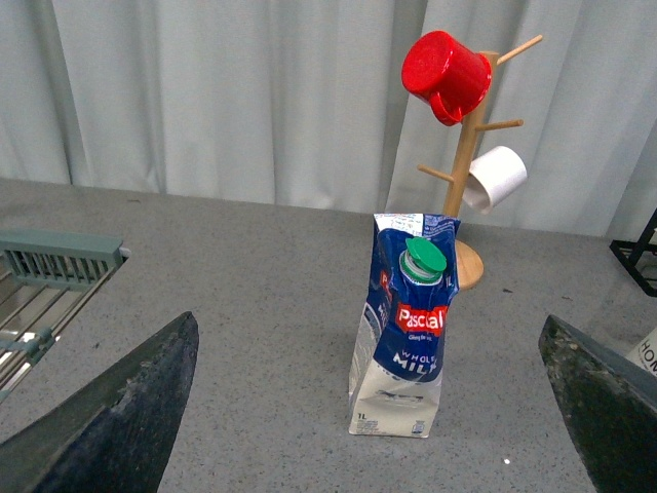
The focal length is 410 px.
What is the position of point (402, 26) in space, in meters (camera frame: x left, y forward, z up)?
(-0.107, 0.582, 0.324)

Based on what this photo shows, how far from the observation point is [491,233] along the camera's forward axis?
2.314 ft

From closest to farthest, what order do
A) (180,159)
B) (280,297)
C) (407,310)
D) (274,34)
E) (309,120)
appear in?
(407,310) < (280,297) < (274,34) < (309,120) < (180,159)

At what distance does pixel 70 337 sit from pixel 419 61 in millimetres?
488

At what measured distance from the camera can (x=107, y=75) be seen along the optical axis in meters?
0.64

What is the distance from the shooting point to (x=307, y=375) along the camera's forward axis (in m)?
0.43

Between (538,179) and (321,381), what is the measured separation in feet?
1.66

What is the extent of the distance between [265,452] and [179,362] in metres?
0.31

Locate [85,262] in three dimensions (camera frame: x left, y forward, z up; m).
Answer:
(0.360, 0.605, -0.014)

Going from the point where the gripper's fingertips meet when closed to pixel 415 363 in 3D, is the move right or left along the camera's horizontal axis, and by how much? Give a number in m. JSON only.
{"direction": "right", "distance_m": 0.051}

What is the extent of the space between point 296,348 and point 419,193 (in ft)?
1.20

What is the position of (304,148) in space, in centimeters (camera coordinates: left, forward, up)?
(4.0, 68.6, 17.5)

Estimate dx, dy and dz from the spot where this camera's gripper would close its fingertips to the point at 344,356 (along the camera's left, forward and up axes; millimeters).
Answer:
(-8, 355, -97)

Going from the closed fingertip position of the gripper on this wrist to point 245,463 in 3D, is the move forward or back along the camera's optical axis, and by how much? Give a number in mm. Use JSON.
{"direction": "forward", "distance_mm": 249}

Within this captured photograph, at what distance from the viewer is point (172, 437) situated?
0.09 meters

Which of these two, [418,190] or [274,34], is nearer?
[274,34]

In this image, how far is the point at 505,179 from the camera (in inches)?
20.65

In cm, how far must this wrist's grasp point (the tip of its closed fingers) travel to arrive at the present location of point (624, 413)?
5.3

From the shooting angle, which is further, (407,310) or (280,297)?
(280,297)

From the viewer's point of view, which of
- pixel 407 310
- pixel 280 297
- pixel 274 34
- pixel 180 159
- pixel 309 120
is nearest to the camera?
pixel 407 310

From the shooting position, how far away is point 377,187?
0.70 meters

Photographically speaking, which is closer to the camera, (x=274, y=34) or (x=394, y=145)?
(x=274, y=34)

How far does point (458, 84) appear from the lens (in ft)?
1.37

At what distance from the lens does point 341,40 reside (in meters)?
0.58

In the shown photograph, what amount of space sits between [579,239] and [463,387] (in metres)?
0.44

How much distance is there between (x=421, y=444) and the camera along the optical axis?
1.234ft

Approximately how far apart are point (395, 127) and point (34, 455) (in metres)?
0.66
